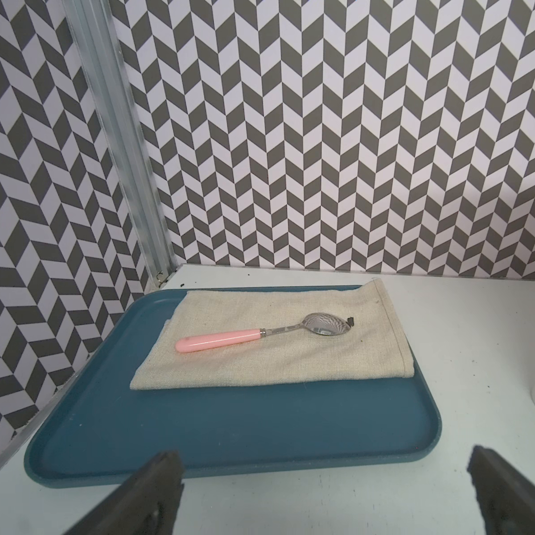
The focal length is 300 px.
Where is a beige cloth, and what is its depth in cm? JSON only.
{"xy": [300, 355], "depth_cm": 29.5}
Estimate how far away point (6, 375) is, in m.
0.284
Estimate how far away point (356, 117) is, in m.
0.406
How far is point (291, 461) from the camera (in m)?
0.221
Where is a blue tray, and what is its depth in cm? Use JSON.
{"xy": [237, 430], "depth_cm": 24.5}
